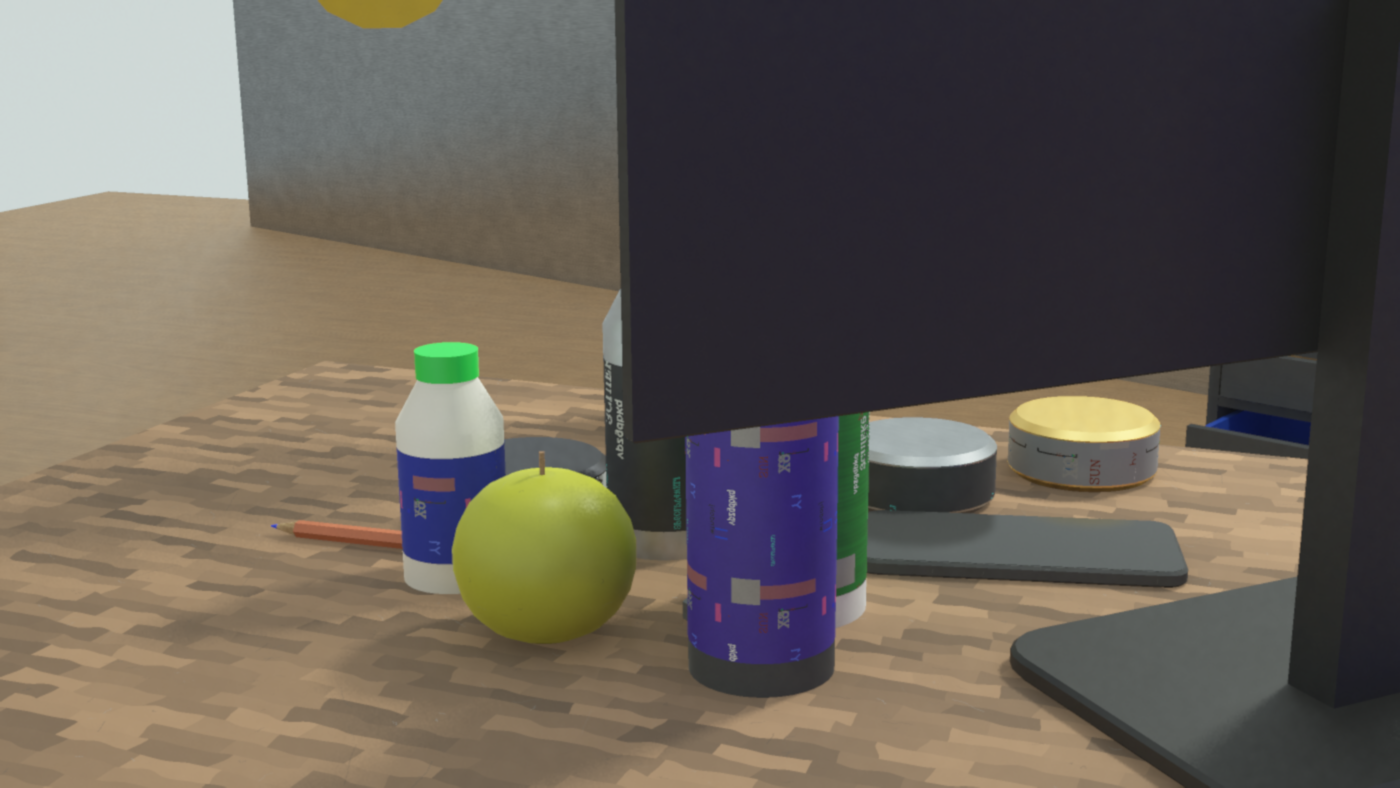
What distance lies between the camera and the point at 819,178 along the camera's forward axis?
1.730 ft

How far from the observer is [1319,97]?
1.978 ft

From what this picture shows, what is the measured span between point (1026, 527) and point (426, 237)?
4.501 m

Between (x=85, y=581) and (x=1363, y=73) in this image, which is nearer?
(x=1363, y=73)

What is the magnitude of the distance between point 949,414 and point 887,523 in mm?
2597

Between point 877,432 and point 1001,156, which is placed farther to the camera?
point 877,432

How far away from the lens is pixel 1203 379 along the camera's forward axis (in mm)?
3550

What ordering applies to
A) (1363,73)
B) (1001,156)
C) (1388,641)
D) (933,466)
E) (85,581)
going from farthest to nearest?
(933,466) > (85,581) > (1388,641) > (1363,73) > (1001,156)

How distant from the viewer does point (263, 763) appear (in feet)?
2.062

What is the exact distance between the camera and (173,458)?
1008mm

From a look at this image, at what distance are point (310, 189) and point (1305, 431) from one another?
3969mm

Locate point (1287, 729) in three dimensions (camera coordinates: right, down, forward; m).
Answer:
(0.222, 0.127, 0.627)

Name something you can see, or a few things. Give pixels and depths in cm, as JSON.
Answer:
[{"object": "pencil", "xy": [343, 533], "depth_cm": 85.7}, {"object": "can", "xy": [930, 466], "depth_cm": 87.7}]

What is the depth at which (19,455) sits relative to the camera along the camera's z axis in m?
3.197

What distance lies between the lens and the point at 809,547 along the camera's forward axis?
0.669 meters

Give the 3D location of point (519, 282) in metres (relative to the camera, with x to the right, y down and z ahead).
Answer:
(-0.523, -0.323, 4.815)

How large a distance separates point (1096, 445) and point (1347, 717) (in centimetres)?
30.1

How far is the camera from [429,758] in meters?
0.631
